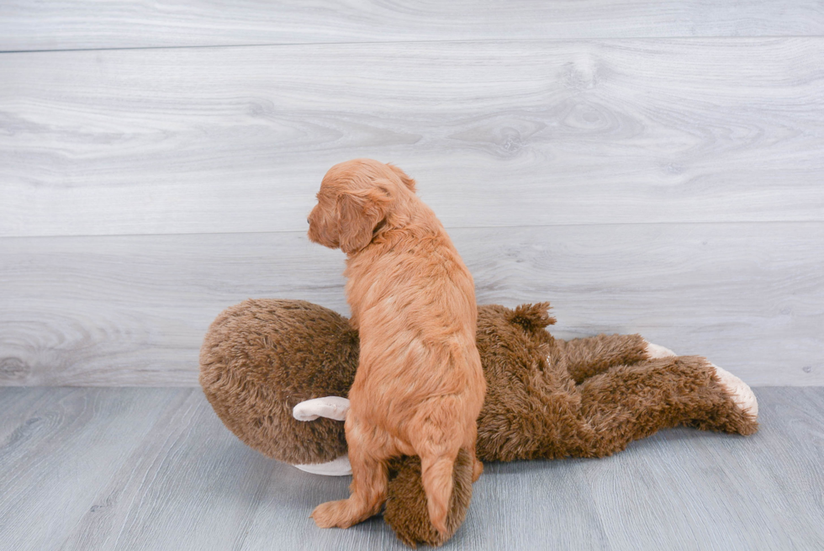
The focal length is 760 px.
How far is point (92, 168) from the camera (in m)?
0.856
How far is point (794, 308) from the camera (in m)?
0.861
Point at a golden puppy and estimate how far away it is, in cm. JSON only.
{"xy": [399, 336], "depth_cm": 60.9}
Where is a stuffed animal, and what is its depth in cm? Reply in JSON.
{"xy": [520, 409], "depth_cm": 73.4}
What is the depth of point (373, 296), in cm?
63.1
